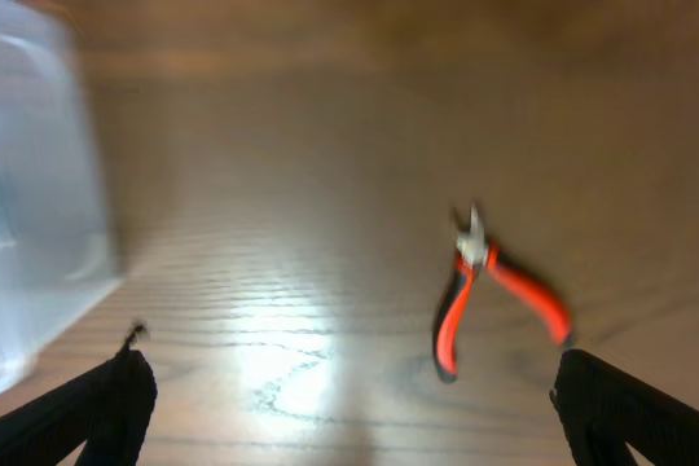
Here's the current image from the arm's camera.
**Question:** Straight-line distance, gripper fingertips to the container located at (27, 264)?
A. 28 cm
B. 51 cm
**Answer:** A

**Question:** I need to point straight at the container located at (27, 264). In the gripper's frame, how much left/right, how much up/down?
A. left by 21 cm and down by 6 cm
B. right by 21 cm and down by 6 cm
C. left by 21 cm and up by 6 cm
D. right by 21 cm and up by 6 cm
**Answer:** A

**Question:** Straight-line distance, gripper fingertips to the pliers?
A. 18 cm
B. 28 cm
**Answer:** A

